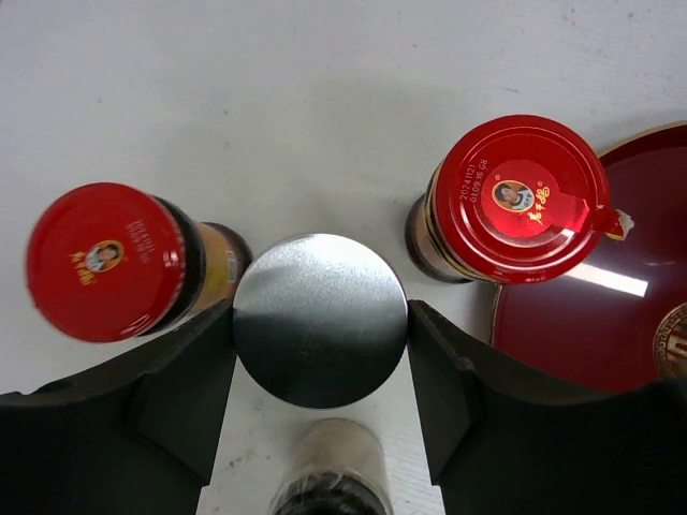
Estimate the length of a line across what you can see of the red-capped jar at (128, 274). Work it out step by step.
Real size: about 6.2 cm
Edges: (99, 341), (161, 200)
Apparent size = sqrt((161 - 99)^2 + (341 - 200)^2) = 154 px
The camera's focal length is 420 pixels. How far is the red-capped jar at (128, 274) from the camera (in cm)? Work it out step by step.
Distance from the camera = focal length * real size / apparent size = 420 * 6.2 / 154 = 16.9 cm
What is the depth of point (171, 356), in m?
0.090
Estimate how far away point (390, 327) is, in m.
0.134
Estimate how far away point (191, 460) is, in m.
0.098
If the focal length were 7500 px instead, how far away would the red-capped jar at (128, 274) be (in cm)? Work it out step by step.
Distance from the camera = focal length * real size / apparent size = 7500 * 6.2 / 154 = 301.9 cm
